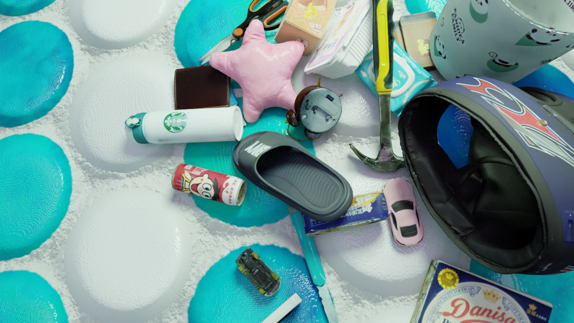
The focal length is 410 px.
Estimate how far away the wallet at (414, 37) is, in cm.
79.8
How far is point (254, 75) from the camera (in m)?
0.754
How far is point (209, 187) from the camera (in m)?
0.747
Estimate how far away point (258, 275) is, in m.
0.711
